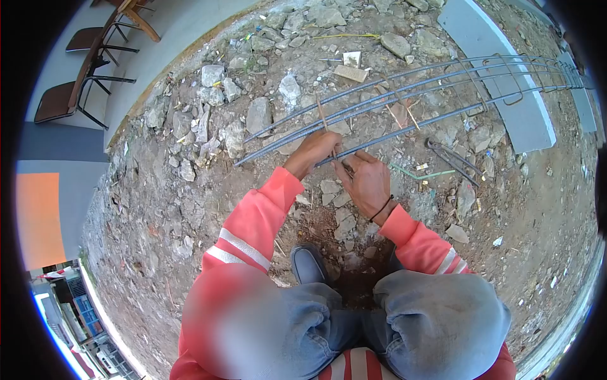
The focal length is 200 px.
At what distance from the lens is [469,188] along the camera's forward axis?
1.554 ft

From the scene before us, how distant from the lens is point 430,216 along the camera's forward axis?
0.50 metres

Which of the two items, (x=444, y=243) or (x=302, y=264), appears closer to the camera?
(x=444, y=243)

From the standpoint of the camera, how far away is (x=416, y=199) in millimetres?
500

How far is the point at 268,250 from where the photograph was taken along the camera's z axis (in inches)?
11.95

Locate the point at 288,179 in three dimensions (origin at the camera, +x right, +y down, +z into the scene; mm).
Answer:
(-43, -21, 323)

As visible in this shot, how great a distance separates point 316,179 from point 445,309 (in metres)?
0.47

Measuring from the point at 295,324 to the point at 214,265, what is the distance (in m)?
0.16

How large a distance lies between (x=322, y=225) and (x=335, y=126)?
285 millimetres

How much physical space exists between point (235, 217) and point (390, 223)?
0.875ft

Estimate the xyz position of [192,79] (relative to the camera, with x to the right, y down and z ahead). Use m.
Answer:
(-0.578, -0.533, 0.672)

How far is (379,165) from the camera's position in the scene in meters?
0.33

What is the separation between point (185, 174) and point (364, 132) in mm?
699

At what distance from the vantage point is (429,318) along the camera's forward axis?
0.378 ft

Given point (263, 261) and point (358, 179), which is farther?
point (358, 179)

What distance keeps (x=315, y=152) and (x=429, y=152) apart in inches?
14.90

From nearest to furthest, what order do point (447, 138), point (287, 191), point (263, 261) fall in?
point (263, 261)
point (287, 191)
point (447, 138)

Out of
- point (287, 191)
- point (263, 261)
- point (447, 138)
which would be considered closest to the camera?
point (263, 261)

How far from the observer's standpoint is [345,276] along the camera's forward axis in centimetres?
55.7

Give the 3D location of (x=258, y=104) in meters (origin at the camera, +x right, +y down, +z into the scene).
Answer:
(-0.176, -0.276, 0.554)

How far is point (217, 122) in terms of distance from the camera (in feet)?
2.10

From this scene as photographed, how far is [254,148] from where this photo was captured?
0.60 m
